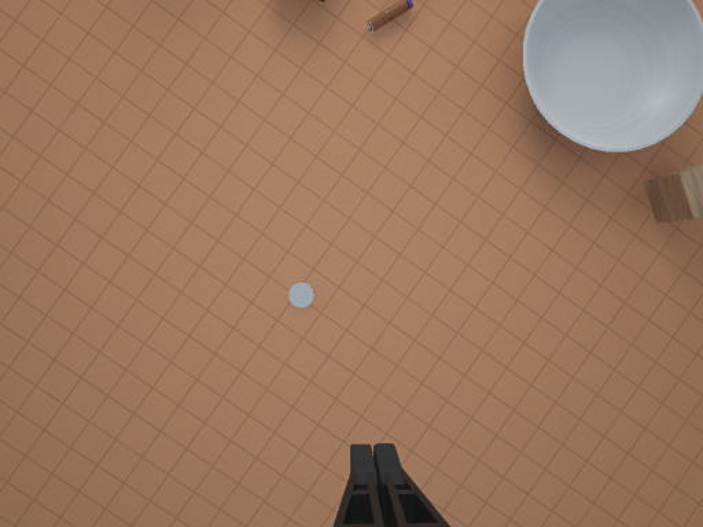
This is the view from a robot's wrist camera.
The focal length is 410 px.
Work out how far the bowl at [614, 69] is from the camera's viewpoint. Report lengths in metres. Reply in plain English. Roughly 0.386 m.
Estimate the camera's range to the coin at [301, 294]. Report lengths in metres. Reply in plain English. The depth is 0.380 m.
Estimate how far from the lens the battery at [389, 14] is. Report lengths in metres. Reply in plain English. It's about 0.372 m away.
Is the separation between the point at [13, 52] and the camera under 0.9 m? yes
